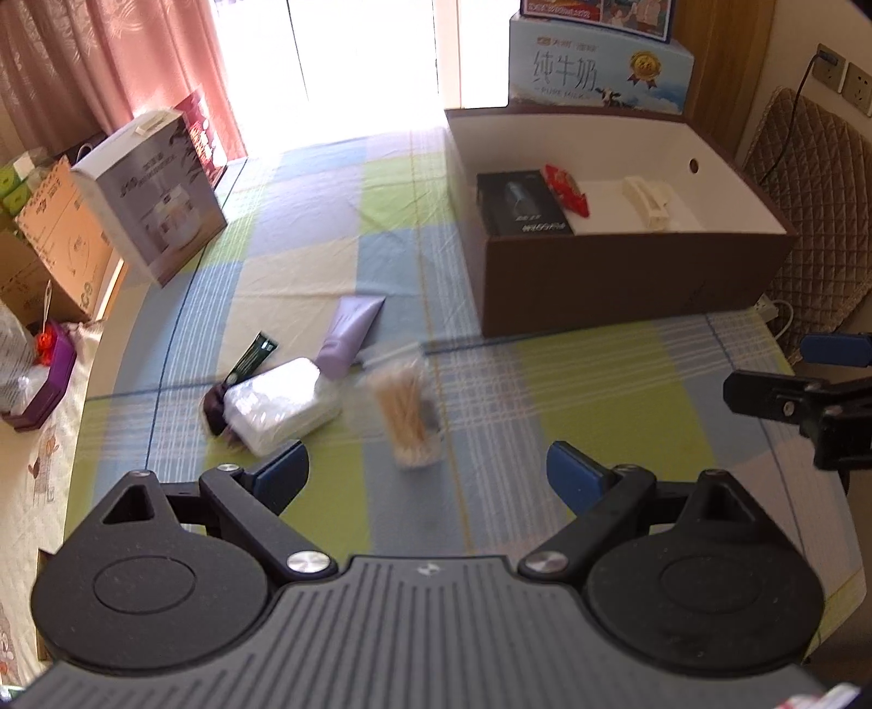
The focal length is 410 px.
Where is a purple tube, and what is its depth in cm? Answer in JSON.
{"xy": [355, 311], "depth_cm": 37.9}
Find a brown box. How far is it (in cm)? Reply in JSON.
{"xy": [728, 240], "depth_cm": 27.4}
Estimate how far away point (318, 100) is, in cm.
142.6
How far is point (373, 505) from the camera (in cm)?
29.1
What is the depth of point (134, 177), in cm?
33.8
